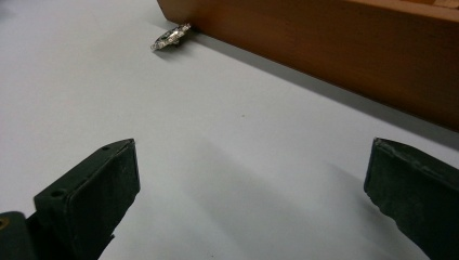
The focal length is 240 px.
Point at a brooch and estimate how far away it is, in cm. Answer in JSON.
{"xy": [170, 36], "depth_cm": 17.7}
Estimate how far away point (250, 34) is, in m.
0.154
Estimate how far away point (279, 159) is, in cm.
12.0
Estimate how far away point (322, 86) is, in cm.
14.1
